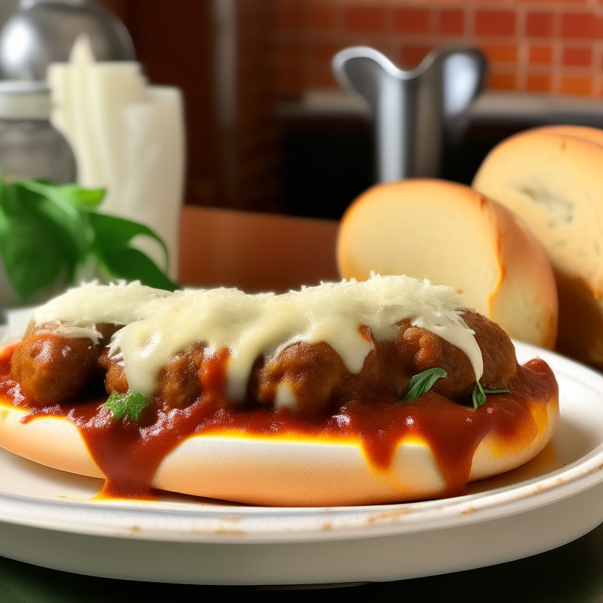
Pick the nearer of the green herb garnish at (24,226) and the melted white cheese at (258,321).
Of the green herb garnish at (24,226) and the melted white cheese at (258,321), the one in front from the camera's view is the melted white cheese.
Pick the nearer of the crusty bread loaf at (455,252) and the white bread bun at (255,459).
Of the crusty bread loaf at (455,252) and the white bread bun at (255,459), the one in front from the camera's view is the white bread bun.
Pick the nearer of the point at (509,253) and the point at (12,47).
Of the point at (509,253) and the point at (12,47), the one in front from the camera's view is the point at (509,253).
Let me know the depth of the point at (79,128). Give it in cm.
The point at (79,128) lies at roughly 82.5 centimetres from the camera.
